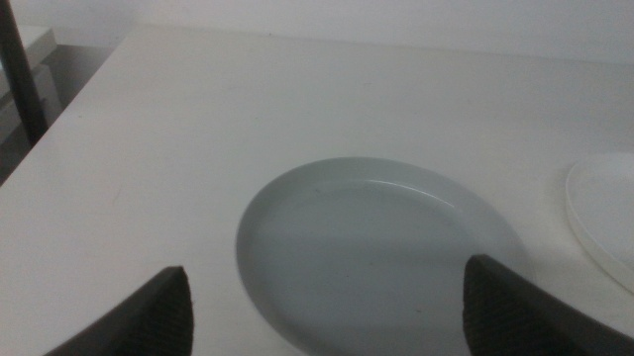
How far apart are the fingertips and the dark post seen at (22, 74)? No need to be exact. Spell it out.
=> three hundred seventy-nine millimetres
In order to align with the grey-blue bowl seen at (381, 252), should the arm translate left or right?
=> right
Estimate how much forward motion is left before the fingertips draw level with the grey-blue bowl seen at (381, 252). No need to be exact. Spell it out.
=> one hundred fifty-seven millimetres
